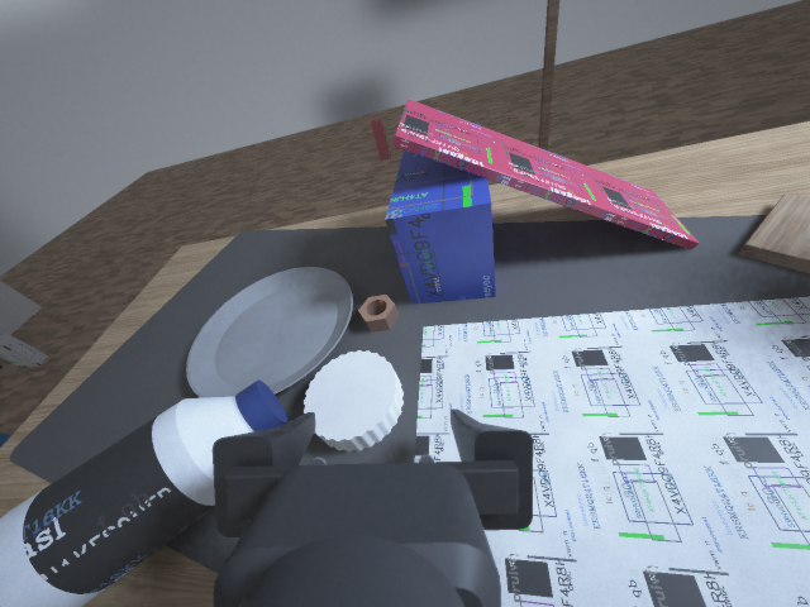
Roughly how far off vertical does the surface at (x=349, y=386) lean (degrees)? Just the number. 90
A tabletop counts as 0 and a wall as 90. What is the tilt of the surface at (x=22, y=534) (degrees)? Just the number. 13
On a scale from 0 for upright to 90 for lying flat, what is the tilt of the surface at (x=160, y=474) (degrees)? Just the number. 51
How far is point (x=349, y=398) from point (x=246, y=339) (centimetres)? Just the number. 13
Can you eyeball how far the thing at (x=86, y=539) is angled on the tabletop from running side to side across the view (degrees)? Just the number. 36
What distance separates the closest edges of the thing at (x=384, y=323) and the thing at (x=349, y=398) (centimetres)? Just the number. 3
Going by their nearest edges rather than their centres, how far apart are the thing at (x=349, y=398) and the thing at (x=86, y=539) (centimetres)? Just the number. 1
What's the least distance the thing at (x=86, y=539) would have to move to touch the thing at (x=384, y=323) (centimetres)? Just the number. 8
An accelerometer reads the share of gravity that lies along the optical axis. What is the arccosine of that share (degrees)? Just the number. 46
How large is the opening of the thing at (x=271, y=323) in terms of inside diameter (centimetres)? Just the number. 14
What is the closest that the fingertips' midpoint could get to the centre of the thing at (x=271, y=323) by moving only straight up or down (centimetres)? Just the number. 15
